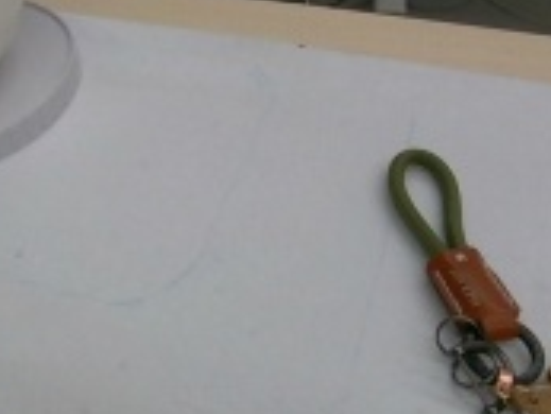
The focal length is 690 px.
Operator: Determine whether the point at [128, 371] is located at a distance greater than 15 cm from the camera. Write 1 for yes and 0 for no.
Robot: 1
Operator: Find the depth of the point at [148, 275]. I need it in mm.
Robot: I'd estimate 283 mm.
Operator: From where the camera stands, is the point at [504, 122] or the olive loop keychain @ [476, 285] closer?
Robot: The olive loop keychain @ [476, 285] sits closer.
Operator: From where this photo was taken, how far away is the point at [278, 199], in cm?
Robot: About 31.6 cm.
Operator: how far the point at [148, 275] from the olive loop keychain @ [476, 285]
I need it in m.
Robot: That's roughly 0.127 m.
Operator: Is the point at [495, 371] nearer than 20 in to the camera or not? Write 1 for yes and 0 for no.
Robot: 1
